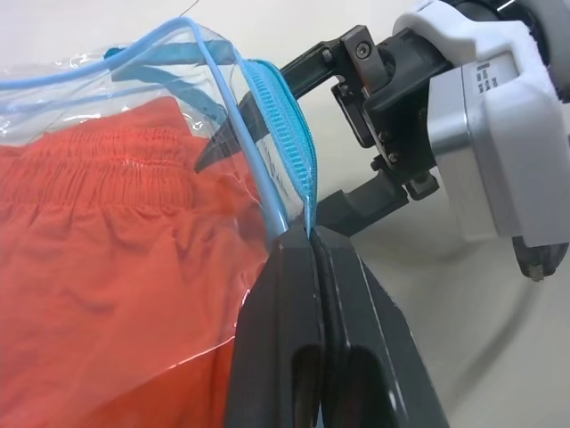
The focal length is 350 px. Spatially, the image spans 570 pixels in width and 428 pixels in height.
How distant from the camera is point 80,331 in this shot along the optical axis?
145mm

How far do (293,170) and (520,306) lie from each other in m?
0.134

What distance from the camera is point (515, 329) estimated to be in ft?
0.510

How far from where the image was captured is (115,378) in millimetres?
129

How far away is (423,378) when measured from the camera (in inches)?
2.20

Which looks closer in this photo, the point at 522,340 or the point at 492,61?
the point at 492,61

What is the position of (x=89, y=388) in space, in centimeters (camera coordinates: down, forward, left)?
(6.4, 12.9, 7.3)

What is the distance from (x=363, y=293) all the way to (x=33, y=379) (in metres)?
0.142

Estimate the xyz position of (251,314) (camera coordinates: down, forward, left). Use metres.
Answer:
(0.018, 0.065, 0.006)

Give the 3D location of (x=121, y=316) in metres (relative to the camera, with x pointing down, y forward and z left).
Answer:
(0.043, 0.145, 0.068)

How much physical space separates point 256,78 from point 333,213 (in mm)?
71

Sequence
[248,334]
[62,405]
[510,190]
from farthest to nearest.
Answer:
[62,405] → [510,190] → [248,334]

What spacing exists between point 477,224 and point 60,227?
16.8cm

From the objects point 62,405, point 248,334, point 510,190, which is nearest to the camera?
point 248,334

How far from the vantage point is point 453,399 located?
0.141 m

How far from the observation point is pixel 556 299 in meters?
0.162

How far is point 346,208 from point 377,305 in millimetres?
104

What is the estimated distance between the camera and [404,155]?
0.456 feet

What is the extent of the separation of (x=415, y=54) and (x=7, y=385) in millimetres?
199

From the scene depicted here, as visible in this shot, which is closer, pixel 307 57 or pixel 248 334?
pixel 248 334

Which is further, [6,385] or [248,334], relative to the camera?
[6,385]

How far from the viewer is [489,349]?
15.1cm

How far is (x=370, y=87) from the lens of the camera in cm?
12.9
